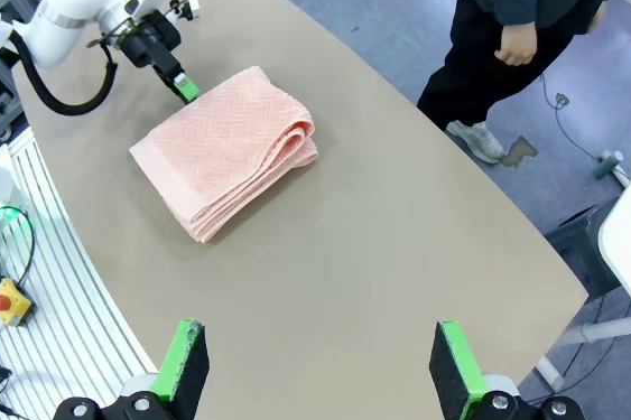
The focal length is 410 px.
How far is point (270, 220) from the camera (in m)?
0.620
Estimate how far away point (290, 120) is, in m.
0.579
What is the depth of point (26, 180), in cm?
84.1
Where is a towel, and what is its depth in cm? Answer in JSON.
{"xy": [222, 150], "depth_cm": 59.6}
